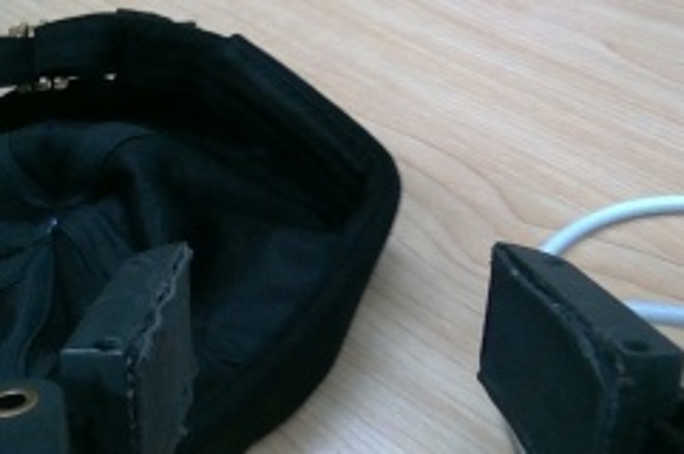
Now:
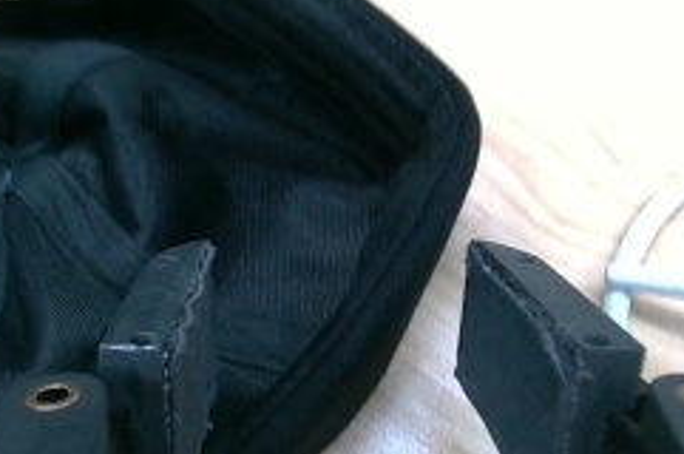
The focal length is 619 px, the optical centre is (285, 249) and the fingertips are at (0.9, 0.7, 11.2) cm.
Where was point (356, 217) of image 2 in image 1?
[317, 255]
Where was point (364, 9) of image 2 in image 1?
[321, 104]
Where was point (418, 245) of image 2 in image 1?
[350, 267]
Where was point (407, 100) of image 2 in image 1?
[352, 168]
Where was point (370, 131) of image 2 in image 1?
[326, 190]
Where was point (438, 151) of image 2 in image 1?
[372, 204]
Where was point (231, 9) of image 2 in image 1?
[227, 102]
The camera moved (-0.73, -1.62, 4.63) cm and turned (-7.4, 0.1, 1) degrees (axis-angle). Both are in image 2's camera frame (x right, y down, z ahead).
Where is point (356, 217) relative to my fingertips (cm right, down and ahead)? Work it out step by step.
Match in image 1: (317, 255)
Lens distortion: small
With the camera's turn undone = (317, 255) rotated by (7.4, -0.1, -1) degrees = (316, 174)
Parallax in y = 174 - 217 = -43 px
Pixels from centre = 174 - 249 = -75 px
Depth = (focal length · move down - pixels from centre · move ahead) / parallax = (619 · (-1.62) - (-75) · 4.63) / (-43) = (-1002.78 - (-347.25)) / (-43) = -655.53 / (-43) = 15.2 cm
Right of the camera = (x - centre x) · depth / focal length = (356 - 285) · 15.2 / 619 = 1.7 cm
Down from the camera = (y - centre y) · depth / focal length = (217 - 249) · 15.2 / 619 = -0.8 cm
From the fingertips = (right, down, depth) - fingertips = (1.7, -0.8, 15.2) - (0.9, 0.7, 11.2) = (0.8, -1.5, 4.0) cm
If I closed now, would that point be between the fingertips? no
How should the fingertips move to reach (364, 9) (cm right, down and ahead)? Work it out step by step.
Match in image 1: (321, 104)
Lens distortion: small
With the camera's turn undone = (321, 104) rotated by (7.4, -0.1, -1) degrees = (318, 16)
Parallax in x = 318 - 364 = -46 px
Pixels from centre = 318 - 285 = 33 px
Depth = (focal length · move right - pixels from centre · move ahead) / parallax = (619 · (-0.73) - 33 · 4.63) / (-46) = (-451.87 - 152.79) / (-46) = -604.66 / (-46) = 13.1 cm
Right of the camera = (x - centre x) · depth / focal length = (364 - 285) · 13.1 / 619 = 1.7 cm
Down from the camera = (y - centre y) · depth / focal length = (9 - 249) · 13.1 / 619 = -5.1 cm
From the fingertips = (right, down, depth) - fingertips = (1.7, -5.1, 13.1) - (0.9, 0.7, 11.2) = (0.8, -5.8, 1.9) cm
If I closed now, would that point be between the fingertips? no
